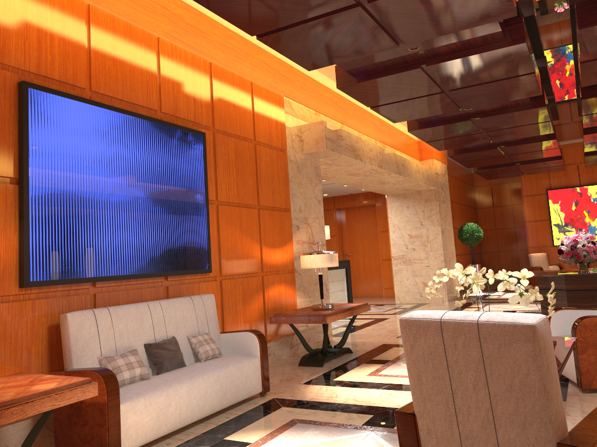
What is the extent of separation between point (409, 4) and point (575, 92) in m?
7.45

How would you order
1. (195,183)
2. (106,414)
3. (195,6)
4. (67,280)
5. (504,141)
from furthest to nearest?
(504,141)
(195,6)
(195,183)
(67,280)
(106,414)

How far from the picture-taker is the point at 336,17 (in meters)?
4.51

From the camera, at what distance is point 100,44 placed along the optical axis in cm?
437

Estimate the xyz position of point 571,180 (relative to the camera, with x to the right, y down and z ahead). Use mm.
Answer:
(8138, -662, 15425)

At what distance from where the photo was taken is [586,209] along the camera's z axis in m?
15.1

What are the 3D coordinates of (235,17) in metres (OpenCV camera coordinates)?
(-0.54, -1.58, 4.38)

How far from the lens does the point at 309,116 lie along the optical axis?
306 inches

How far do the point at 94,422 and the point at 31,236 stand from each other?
1329mm

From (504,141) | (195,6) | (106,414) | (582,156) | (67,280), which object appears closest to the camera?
(106,414)

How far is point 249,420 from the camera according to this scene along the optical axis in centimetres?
396

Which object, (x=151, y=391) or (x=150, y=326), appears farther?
(x=150, y=326)

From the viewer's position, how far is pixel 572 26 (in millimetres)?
7137

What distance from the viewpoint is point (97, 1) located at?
4.42 meters

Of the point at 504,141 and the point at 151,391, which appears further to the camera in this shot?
the point at 504,141

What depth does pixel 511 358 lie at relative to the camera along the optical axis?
1.69m

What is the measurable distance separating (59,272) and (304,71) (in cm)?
512

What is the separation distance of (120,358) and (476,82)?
206 inches

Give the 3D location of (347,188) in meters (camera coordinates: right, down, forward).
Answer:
(1.24, -0.37, 12.98)

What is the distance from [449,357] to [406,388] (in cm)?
298

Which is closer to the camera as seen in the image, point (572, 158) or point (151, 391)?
point (151, 391)

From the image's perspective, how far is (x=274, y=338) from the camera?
623cm

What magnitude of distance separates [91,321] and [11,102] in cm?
164
